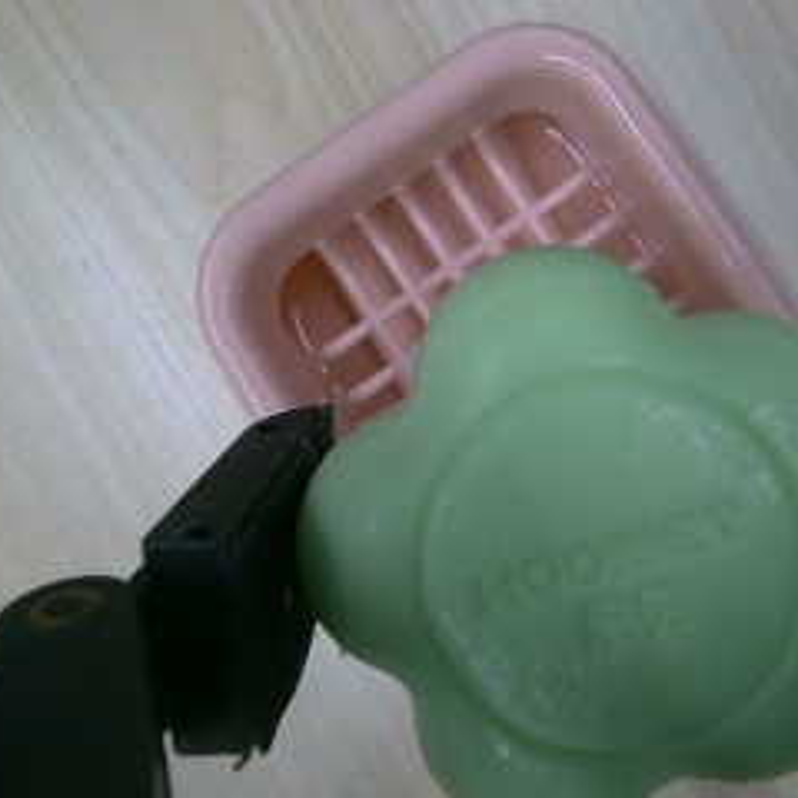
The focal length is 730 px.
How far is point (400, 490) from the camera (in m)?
0.070
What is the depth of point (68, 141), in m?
0.158
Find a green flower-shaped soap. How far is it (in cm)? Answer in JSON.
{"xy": [596, 563], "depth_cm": 6.8}
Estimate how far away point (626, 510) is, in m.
0.067
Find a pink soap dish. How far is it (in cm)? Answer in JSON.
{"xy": [290, 264], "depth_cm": 12.7}
